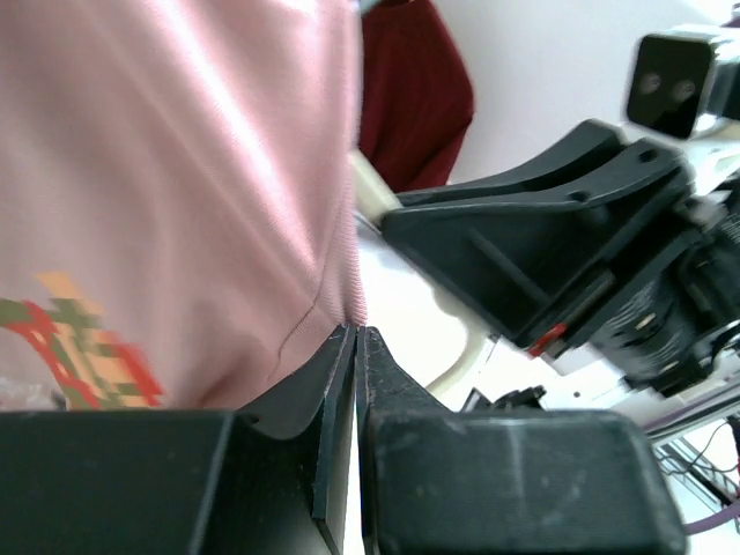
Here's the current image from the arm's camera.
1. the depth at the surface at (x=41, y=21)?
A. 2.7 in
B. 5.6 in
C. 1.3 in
B
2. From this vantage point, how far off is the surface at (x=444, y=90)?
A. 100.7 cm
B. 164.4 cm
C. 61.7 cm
C
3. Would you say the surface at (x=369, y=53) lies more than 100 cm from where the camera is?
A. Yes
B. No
B
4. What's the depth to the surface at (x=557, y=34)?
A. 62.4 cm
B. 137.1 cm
A
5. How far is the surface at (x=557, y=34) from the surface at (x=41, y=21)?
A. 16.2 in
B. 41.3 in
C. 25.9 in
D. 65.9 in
C
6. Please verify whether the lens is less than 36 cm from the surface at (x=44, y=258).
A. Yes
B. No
A
